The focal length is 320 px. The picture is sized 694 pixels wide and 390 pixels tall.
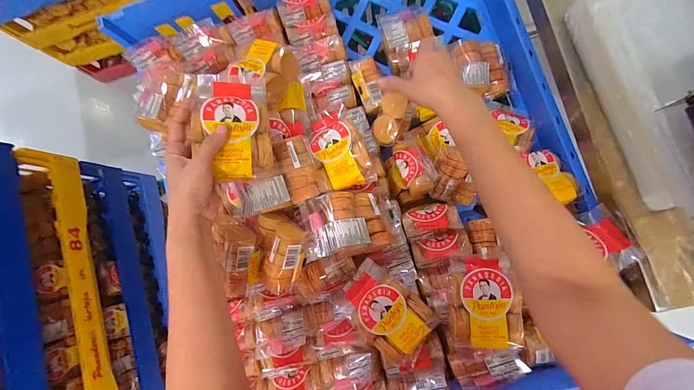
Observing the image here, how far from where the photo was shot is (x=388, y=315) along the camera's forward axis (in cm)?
42.5

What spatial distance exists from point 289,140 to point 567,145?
1.334 ft

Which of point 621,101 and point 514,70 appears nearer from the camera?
point 621,101

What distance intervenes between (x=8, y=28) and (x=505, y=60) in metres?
1.672

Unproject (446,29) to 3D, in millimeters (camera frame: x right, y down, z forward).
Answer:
(181, -300, 584)

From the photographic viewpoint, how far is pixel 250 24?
548 millimetres

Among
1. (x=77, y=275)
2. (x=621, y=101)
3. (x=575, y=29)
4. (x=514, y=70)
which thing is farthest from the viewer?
(x=77, y=275)

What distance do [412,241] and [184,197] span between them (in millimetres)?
319

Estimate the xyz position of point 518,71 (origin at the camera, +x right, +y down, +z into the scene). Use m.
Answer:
(0.290, -0.209, 0.545)

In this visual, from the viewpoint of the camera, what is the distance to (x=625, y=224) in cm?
40.1

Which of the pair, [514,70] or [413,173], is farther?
[514,70]

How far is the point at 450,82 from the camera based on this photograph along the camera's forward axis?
1.197ft

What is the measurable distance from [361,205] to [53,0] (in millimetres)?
1432

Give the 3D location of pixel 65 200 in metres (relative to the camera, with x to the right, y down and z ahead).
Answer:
(-0.688, 0.013, 0.786)

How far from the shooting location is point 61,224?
30.21 inches

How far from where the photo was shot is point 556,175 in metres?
0.466

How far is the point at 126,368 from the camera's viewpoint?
2.804 ft

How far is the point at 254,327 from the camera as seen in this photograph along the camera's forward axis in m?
0.499

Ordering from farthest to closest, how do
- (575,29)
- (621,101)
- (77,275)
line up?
1. (77,275)
2. (575,29)
3. (621,101)

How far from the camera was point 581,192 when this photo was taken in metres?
0.470

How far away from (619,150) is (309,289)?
0.442 meters

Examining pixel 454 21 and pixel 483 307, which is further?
pixel 454 21

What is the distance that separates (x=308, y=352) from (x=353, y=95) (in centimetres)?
41.4
